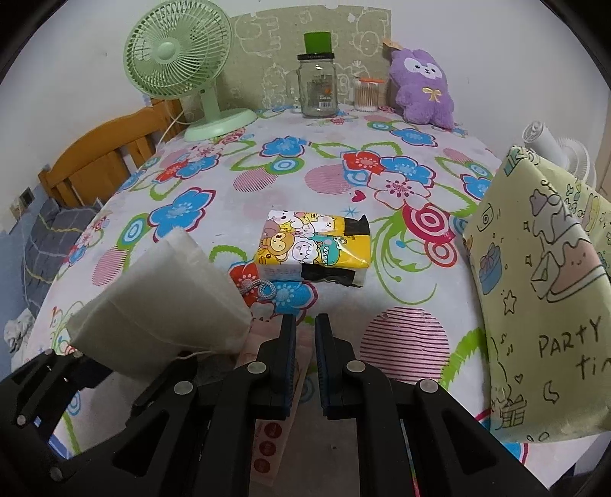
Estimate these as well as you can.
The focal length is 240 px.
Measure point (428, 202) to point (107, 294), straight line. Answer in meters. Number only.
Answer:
0.257
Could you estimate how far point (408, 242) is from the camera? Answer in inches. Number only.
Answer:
7.0
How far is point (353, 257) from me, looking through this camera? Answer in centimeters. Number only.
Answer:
14.2
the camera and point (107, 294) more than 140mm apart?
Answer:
no
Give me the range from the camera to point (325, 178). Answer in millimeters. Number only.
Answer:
246
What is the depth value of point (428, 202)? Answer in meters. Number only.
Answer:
0.208
